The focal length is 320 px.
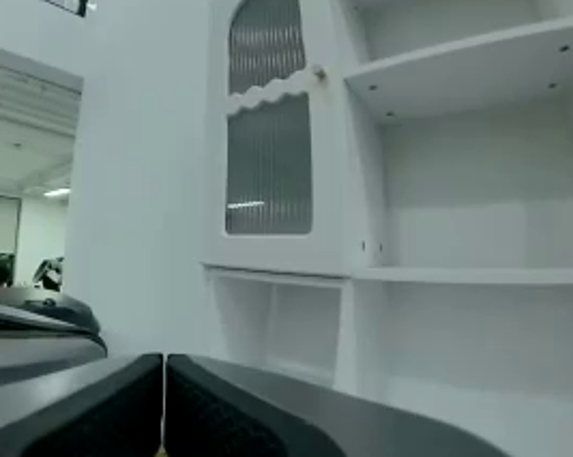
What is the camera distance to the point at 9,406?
5.3 centimetres

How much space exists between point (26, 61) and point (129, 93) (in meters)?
0.79

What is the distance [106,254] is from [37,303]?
18.81 inches

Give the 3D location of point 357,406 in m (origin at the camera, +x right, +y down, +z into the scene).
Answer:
(0.020, 0.045, 0.083)

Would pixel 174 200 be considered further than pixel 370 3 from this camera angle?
Yes

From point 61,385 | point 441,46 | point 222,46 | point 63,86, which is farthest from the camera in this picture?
point 63,86

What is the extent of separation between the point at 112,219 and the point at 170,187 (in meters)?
0.41

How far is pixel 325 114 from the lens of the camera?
0.53 meters

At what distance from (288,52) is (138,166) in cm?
88.8

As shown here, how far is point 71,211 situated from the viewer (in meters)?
1.50

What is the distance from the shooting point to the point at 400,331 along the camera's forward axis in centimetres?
70.3

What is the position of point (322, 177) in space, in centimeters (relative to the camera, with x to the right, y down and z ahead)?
(5.9, -8.0, 52.7)

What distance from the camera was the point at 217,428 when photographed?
0.08m

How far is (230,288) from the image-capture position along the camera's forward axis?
686 mm

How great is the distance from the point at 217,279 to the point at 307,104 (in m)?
0.38

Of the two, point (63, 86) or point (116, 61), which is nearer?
point (116, 61)

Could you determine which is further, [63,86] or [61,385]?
[63,86]

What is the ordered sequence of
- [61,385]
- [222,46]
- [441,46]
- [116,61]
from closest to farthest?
[61,385] < [441,46] < [222,46] < [116,61]

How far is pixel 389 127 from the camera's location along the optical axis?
72.8 centimetres

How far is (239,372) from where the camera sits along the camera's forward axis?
10.0 centimetres

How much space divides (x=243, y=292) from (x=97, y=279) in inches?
37.12

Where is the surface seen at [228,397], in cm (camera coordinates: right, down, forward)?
(-1.3, 4.6, 8.2)

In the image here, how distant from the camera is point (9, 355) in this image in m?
0.07
